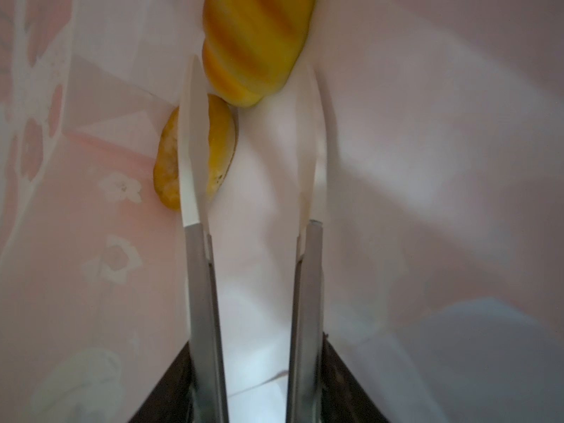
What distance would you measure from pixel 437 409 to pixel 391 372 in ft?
0.07

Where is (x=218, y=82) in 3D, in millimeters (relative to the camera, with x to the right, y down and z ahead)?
(-42, -79, 152)

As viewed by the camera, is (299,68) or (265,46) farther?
(299,68)

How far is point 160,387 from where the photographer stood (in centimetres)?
6.1

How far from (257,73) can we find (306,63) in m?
0.04

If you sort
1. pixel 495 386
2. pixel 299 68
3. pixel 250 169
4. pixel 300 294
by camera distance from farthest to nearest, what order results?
pixel 250 169
pixel 299 68
pixel 495 386
pixel 300 294

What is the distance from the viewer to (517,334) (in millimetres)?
109

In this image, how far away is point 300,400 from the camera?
2.90 inches

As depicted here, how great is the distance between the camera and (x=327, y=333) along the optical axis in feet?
0.51

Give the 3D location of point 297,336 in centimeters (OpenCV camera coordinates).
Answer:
(0.5, 4.0, 8.2)

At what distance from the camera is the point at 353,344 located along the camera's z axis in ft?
0.48

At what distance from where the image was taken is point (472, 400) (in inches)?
4.51

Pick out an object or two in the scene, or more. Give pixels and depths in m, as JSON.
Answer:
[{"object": "striped roll", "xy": [253, 47], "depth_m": 0.137}]

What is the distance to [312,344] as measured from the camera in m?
0.08

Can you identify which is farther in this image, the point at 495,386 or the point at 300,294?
the point at 495,386

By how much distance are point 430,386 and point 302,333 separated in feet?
0.29

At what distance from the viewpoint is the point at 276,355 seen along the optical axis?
0.567 ft

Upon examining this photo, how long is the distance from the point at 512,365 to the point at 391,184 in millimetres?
85
